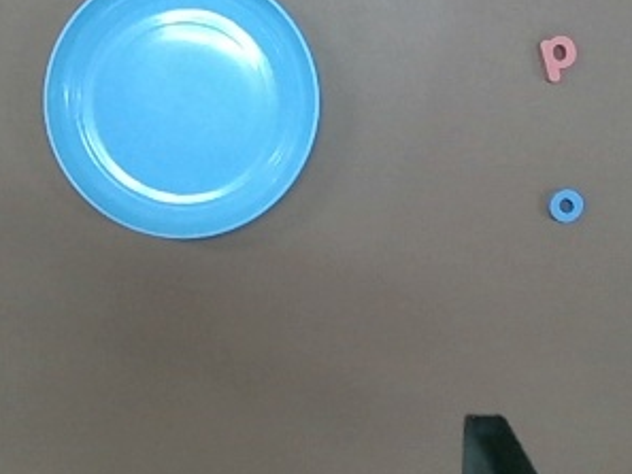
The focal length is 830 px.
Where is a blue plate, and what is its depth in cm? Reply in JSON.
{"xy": [179, 96], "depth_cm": 61.1}
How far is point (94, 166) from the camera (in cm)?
60.7
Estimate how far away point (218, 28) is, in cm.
60.7
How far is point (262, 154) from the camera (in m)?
0.612
